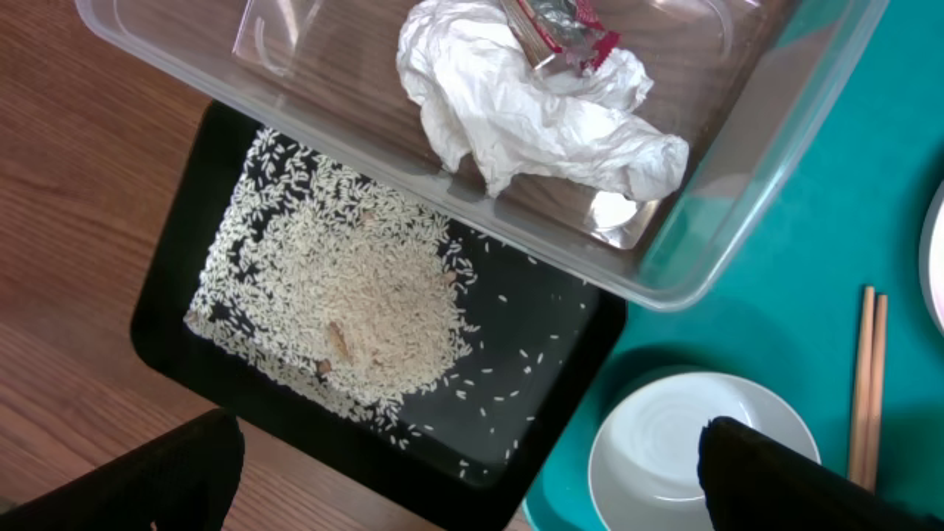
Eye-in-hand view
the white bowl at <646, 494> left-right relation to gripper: right
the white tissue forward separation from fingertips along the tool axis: 17.7 cm
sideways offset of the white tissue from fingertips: 3.9 cm right
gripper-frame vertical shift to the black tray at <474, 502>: 21.4 cm down
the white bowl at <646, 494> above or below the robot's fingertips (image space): below
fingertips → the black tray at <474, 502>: 26.1 cm
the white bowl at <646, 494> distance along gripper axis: 14.3 cm
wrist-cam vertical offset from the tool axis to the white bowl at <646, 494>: 19.8 cm down
